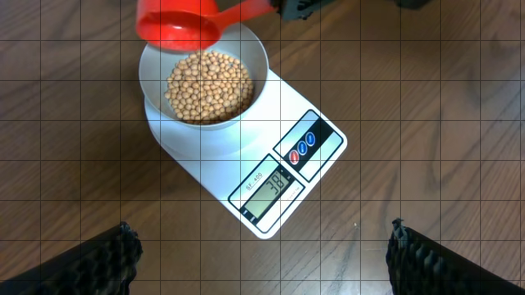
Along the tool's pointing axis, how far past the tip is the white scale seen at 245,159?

7.2 in ahead.

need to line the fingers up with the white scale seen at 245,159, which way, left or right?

Left, judging by the image.

